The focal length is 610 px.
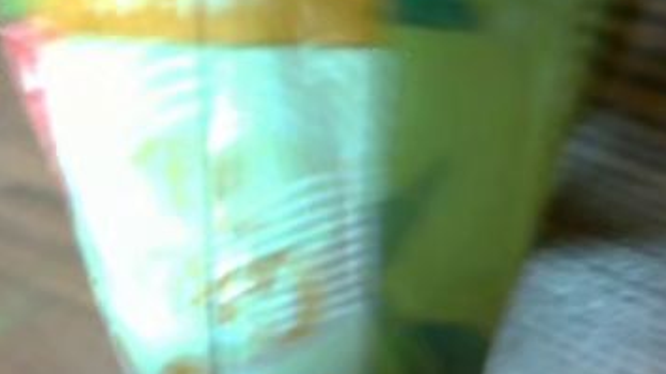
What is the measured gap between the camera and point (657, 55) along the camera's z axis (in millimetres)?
78

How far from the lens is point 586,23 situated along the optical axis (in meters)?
0.078

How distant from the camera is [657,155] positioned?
8.4 cm

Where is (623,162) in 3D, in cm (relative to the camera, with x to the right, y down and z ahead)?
(4.0, -0.3, 8.6)

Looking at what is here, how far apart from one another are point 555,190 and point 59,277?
132 millimetres

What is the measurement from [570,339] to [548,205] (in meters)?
0.026

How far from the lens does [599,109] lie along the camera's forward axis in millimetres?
84

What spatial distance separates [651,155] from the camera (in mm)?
84

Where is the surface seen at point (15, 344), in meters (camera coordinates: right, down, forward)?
(-0.106, 0.053, 0.196)

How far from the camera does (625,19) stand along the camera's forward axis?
7.7cm

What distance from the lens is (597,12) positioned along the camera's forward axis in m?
0.077

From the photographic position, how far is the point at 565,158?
0.291 ft

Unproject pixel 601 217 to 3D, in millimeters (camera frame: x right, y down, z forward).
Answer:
(39, 4, 91)

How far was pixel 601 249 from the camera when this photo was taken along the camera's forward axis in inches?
3.66

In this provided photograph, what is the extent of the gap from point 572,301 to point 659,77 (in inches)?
1.50

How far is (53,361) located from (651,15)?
0.620ft
